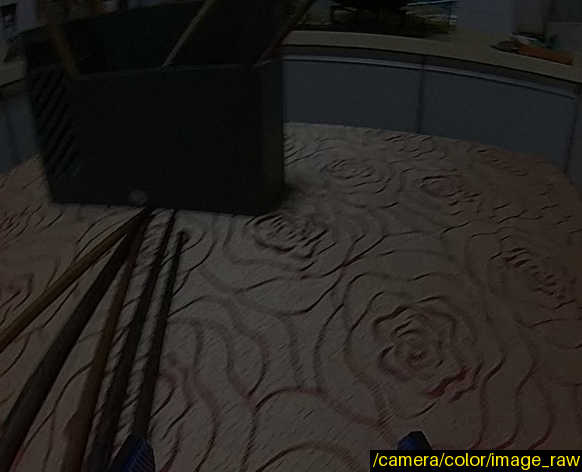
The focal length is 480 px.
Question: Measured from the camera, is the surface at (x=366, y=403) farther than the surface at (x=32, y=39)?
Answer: no

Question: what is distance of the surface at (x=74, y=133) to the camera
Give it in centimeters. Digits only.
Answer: 36.0

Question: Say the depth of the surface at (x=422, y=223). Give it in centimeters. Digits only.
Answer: 35.0

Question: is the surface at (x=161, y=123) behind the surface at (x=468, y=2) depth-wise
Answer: no

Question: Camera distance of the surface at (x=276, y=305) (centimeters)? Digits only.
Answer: 25.3

